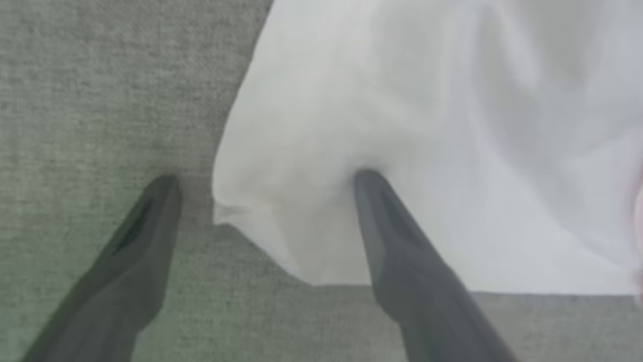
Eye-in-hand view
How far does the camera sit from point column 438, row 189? Approximately 112 millimeters
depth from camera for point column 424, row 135 Approximately 107 millimeters
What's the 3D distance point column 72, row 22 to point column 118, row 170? Approximately 32 millimeters
